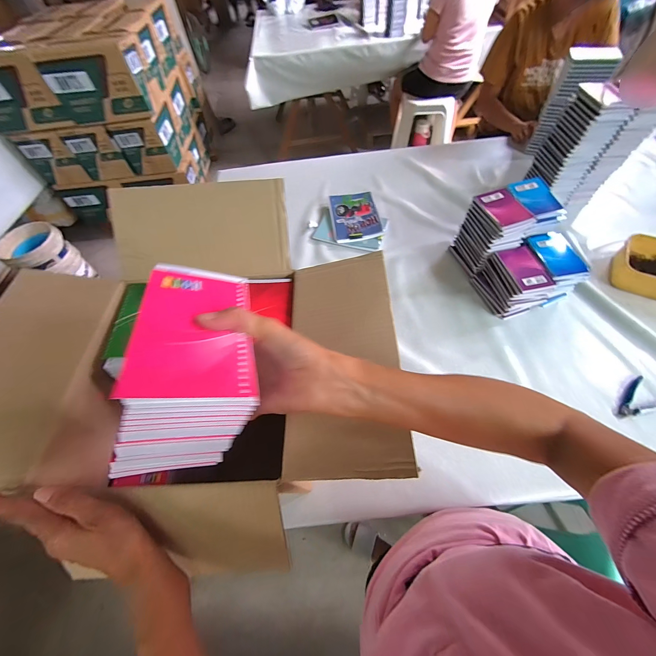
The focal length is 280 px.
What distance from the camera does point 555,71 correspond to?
3.781 ft

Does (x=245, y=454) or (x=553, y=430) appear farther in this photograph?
(x=245, y=454)

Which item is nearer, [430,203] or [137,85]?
[430,203]

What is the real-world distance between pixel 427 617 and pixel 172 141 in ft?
8.823

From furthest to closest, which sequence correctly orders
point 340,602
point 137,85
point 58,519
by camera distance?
point 137,85 > point 340,602 > point 58,519

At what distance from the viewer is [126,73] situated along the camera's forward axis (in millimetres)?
1621

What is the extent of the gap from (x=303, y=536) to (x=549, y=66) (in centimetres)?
225.1

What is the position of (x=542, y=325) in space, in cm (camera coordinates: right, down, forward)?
(56.0, -0.6, 72.9)

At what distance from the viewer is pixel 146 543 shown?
0.283 metres

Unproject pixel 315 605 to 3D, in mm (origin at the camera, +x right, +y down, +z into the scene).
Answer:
(-49, 1118, 1124)

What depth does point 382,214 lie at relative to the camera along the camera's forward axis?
0.990 metres

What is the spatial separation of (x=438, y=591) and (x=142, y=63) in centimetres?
270.3

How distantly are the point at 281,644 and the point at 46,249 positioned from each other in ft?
8.047

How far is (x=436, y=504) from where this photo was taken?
53.1 centimetres

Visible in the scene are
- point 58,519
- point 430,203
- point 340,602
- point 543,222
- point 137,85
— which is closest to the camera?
point 58,519

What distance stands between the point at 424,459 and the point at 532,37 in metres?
1.690

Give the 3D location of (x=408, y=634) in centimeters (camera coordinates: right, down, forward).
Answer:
(6.8, 26.0, 23.7)

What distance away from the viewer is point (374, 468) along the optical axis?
0.921 feet

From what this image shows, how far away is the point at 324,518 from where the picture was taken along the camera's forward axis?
527 mm

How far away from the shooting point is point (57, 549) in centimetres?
25.1

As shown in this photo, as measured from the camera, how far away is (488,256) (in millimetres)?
725

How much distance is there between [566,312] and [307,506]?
0.803 meters
